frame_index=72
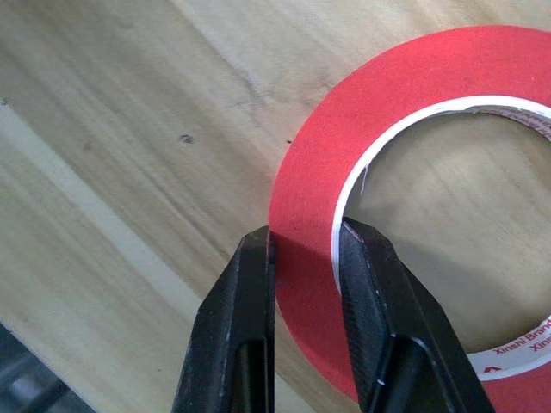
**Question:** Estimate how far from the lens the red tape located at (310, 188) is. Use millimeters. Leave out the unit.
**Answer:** 95

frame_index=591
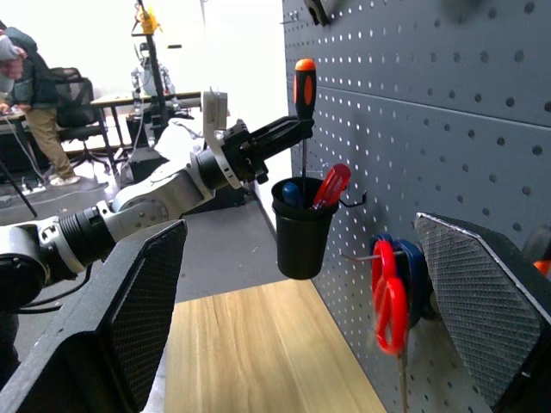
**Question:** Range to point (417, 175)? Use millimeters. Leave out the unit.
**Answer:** 289

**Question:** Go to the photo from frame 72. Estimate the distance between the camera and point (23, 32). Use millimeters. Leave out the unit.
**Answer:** 107

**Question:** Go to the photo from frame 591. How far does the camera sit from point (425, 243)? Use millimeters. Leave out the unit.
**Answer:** 101

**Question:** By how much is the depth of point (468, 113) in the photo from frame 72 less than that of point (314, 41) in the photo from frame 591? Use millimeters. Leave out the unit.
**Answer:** 355

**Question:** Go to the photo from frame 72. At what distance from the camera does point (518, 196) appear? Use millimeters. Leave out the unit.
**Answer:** 102

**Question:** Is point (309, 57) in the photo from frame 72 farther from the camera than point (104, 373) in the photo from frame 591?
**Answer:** yep

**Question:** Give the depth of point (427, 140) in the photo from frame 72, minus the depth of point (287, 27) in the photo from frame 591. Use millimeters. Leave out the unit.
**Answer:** -438

